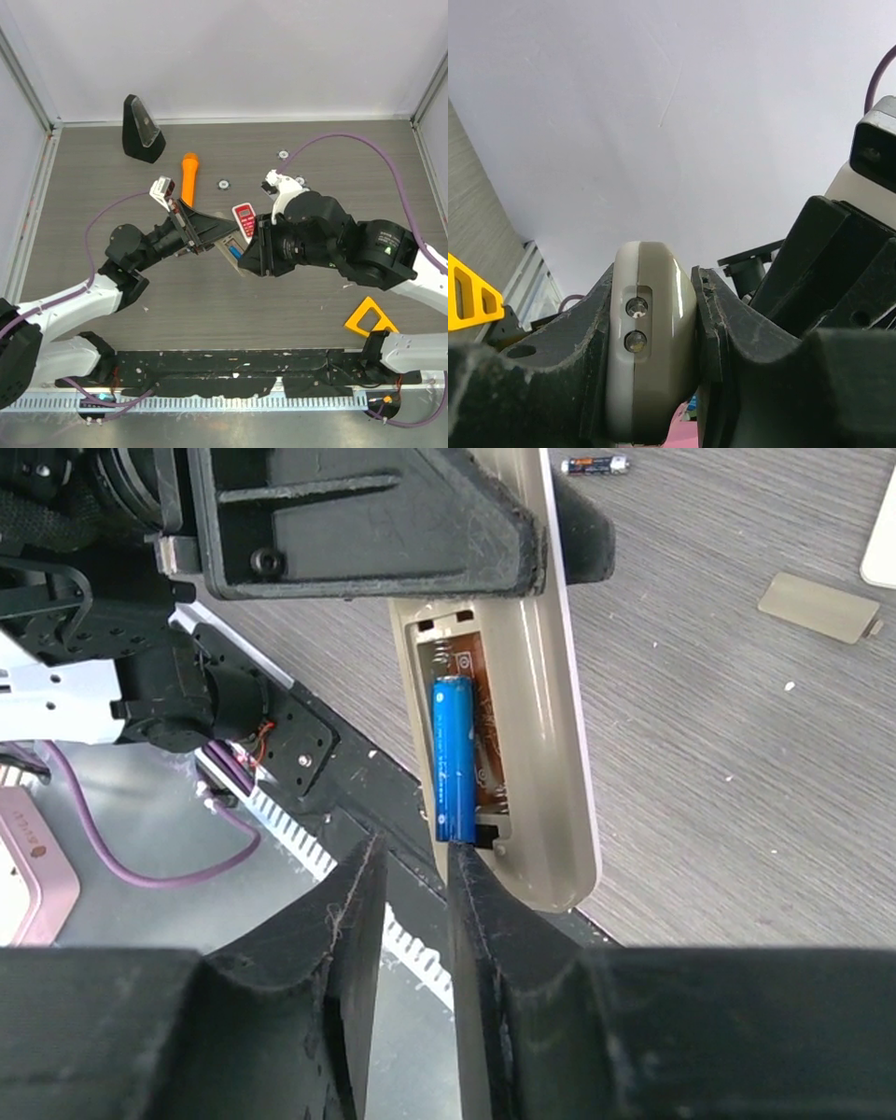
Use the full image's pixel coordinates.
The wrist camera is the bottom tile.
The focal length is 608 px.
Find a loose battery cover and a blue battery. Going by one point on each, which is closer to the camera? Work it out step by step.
Loose battery cover: at (819, 604), depth ~ 33.8 cm
Blue battery: at (452, 759), depth ~ 15.2 cm
Depths: 15.2 < 33.8
Closer: blue battery
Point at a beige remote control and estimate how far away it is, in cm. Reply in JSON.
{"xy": [550, 756], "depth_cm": 14.0}
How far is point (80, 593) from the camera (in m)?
0.25
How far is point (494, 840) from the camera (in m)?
0.15
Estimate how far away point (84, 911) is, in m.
0.71
